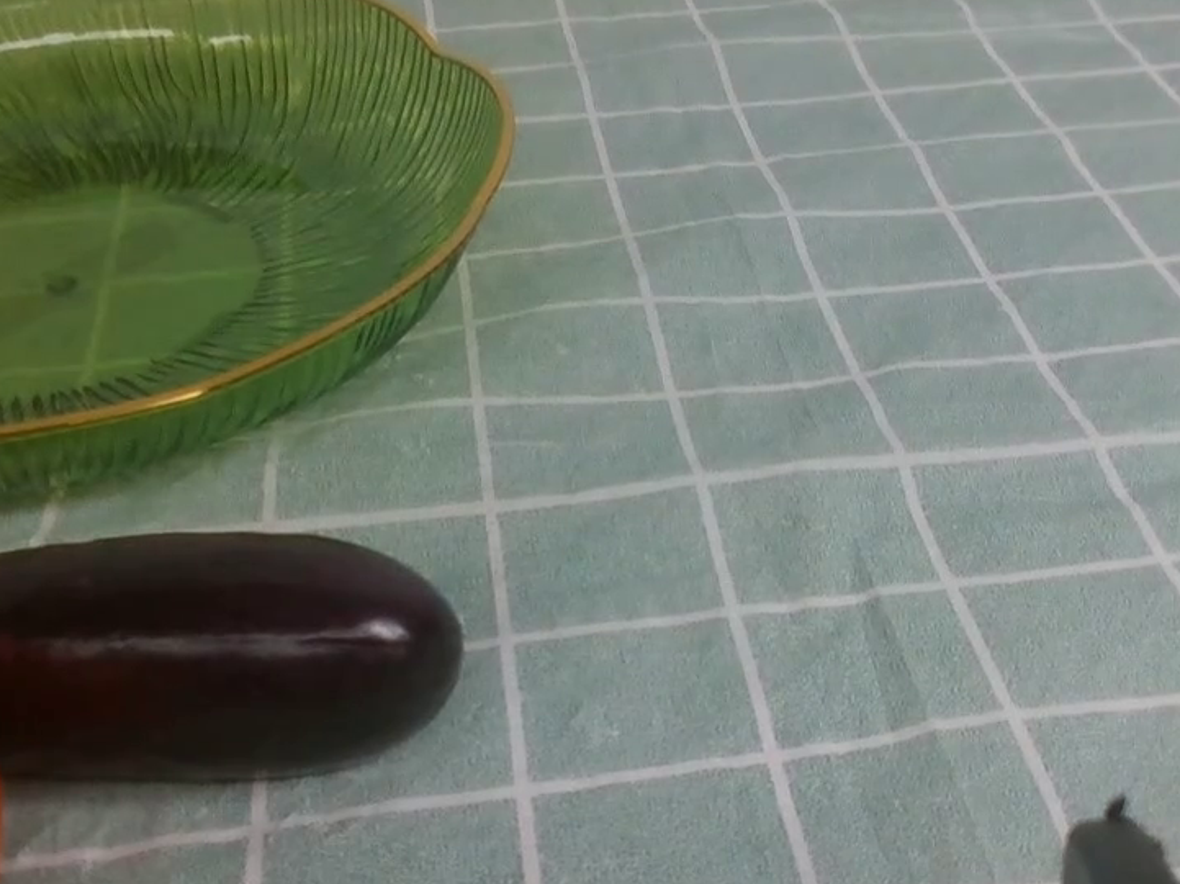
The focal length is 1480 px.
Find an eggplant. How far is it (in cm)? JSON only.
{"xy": [162, 652], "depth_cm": 25.9}
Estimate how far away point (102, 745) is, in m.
0.263
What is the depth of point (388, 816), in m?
0.275
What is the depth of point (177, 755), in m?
0.266
